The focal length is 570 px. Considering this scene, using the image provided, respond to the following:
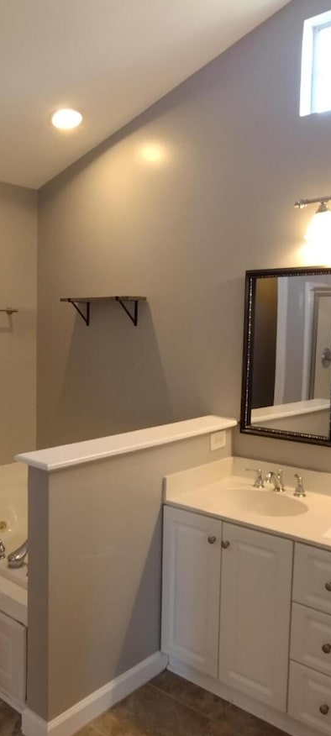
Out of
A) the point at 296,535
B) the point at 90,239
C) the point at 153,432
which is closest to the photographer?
the point at 296,535

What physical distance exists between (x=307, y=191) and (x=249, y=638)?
1.70 metres

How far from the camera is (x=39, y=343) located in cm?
361

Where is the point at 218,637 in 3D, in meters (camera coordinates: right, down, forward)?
(0.19, 0.97, 2.04)

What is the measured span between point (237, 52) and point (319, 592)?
7.23ft

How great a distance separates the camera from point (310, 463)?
2364mm

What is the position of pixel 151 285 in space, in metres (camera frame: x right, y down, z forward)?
(-0.07, -0.41, 2.91)

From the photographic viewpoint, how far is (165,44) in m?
2.43

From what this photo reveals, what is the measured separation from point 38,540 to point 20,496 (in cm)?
161

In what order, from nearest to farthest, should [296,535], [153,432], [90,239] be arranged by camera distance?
[296,535] < [153,432] < [90,239]

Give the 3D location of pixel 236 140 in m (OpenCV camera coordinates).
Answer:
(0.31, -0.99, 2.55)

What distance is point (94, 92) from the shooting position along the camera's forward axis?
104 inches

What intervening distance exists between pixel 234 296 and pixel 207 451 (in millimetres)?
706

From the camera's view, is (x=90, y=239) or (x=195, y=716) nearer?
(x=195, y=716)

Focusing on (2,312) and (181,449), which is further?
(2,312)

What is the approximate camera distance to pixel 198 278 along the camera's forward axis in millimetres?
2713

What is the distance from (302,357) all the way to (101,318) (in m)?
1.27

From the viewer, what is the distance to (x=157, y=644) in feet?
7.26

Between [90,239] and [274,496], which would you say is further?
[90,239]

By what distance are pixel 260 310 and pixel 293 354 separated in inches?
9.7

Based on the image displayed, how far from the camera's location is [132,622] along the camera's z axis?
208 centimetres

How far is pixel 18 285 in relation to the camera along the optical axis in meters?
3.49

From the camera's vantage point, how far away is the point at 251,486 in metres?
2.38
